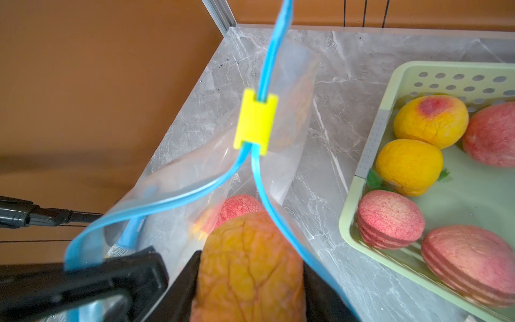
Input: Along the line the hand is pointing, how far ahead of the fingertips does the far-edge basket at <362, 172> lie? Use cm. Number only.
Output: 10.4
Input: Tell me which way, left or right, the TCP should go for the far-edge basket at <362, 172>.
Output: right
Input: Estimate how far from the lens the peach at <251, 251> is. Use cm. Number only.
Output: 7.6
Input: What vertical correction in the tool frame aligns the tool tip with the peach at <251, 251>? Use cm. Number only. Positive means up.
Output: 2.1
